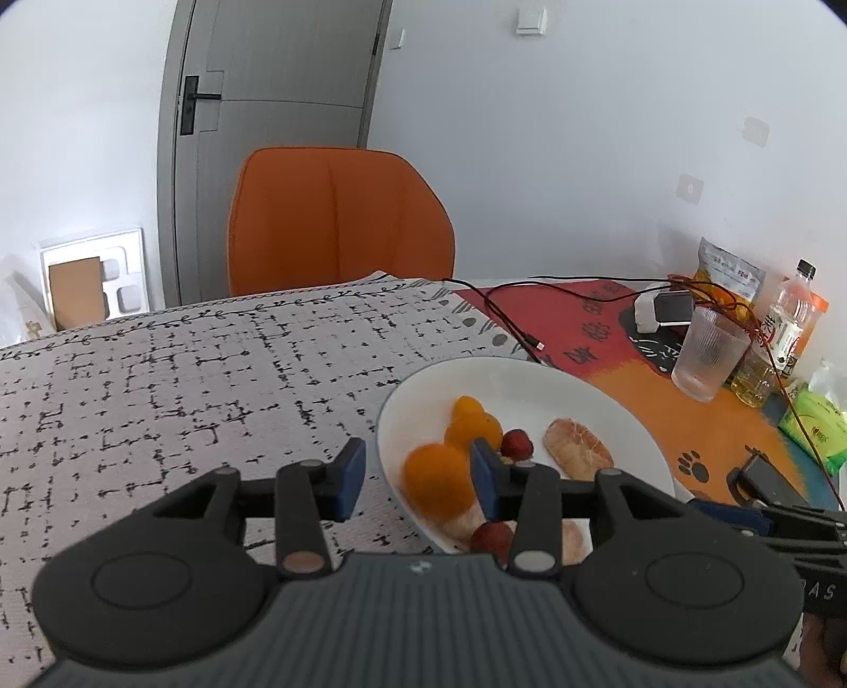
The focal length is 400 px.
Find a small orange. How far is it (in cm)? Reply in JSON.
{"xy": [466, 428], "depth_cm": 24.5}
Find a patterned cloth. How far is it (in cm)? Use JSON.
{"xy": [113, 414], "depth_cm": 22.9}
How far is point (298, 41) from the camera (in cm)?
113.7
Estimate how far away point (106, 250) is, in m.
1.12
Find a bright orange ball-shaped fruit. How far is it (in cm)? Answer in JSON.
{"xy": [436, 474], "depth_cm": 18.6}
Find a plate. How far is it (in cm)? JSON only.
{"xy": [524, 395], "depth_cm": 31.3}
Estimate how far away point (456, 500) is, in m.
0.19
